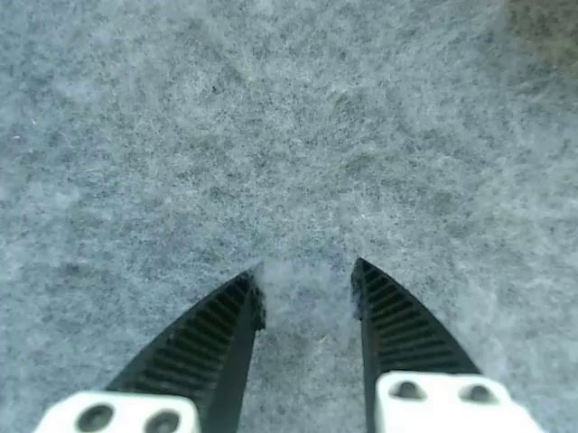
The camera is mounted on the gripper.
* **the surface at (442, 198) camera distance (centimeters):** 13
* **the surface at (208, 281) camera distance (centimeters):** 13
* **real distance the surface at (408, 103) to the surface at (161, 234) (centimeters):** 9
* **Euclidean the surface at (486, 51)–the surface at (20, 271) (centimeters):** 17
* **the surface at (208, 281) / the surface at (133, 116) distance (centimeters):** 6
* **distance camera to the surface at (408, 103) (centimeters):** 13
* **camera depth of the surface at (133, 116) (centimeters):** 14
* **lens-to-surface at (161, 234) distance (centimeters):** 13
